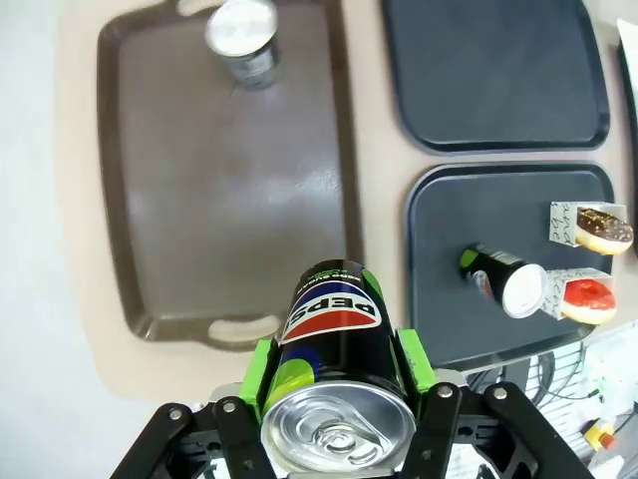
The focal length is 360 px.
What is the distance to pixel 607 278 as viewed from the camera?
394 mm

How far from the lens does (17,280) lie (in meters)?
0.385

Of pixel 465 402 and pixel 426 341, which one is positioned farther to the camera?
pixel 426 341

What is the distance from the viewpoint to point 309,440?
4.09 inches

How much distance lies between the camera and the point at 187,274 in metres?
0.399

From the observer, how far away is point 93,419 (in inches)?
17.57

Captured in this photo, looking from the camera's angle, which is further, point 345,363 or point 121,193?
point 121,193

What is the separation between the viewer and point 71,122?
1.127 feet

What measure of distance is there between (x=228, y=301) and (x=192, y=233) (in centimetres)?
9.0

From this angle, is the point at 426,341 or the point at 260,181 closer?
the point at 260,181

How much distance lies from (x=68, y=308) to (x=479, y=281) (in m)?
0.519

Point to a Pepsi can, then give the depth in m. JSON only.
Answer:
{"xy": [334, 324], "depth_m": 0.127}

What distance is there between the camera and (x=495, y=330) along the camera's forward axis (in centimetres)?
44.6

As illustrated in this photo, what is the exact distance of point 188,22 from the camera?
1.078 feet

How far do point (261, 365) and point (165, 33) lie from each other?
39.6 centimetres

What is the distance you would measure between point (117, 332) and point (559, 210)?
597 mm

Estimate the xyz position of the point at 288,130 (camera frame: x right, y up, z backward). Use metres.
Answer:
(-0.040, 0.138, -0.369)

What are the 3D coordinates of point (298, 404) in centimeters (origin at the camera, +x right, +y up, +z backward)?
(-0.8, -4.3, -9.9)
